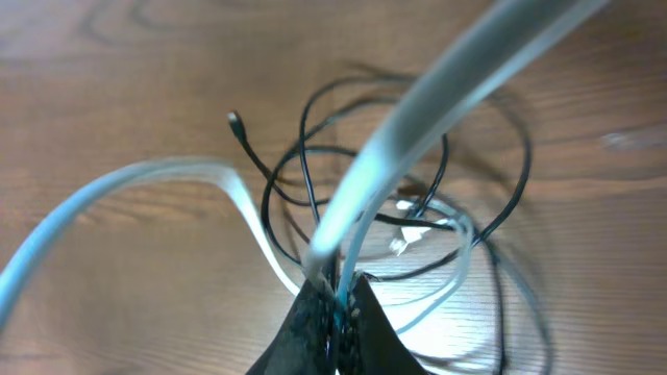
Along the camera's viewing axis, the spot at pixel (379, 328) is 7 centimeters out.
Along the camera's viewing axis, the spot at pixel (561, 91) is 26 centimeters out.
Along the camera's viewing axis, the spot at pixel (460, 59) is 29 centimeters out.
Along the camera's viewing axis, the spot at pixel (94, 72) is 43 centimeters out.
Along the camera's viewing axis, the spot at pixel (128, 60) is 41 centimeters out.
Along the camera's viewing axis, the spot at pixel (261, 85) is 35 centimeters out.
